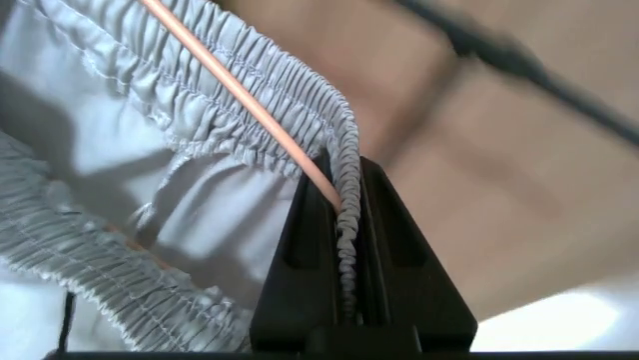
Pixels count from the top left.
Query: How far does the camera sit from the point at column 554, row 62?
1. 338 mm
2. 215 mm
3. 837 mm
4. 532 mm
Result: 4
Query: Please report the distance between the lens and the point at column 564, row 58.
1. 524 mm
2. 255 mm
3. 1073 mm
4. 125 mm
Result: 1
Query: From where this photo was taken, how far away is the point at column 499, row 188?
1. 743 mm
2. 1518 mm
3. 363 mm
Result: 1
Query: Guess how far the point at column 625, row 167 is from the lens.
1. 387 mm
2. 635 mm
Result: 2
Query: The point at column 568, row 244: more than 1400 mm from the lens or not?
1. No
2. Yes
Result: 1
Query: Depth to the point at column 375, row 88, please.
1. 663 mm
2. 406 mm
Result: 1
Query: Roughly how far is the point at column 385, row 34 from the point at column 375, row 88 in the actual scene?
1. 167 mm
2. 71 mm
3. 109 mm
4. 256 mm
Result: 3
